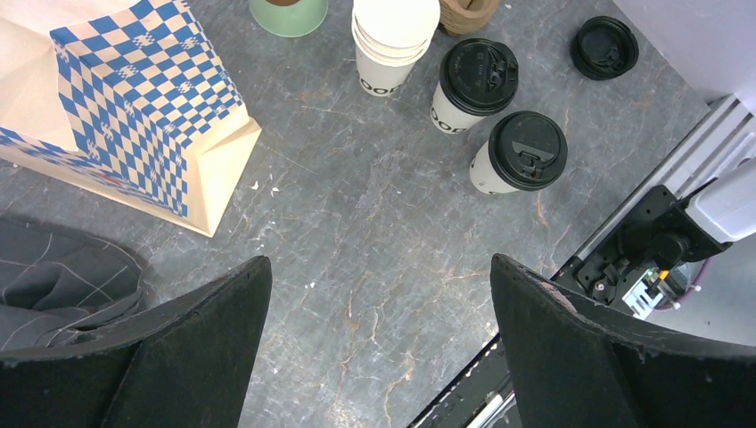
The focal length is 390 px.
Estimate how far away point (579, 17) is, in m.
0.586
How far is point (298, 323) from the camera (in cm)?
47.2
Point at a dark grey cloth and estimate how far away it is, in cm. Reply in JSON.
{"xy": [69, 275], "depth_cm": 40.8}
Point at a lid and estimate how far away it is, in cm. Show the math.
Position in the image: (479, 64)
Opposite edges: (440, 77), (517, 77)
Size in pixels = 517 − 440 = 77 px
Physical size ≈ 8.4 cm
Depth = focal length × physical size / size in pixels = 390 × 8.4 / 77 = 42.5 cm
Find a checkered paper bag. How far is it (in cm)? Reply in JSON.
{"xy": [127, 122], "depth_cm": 27.8}
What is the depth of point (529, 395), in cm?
10.9
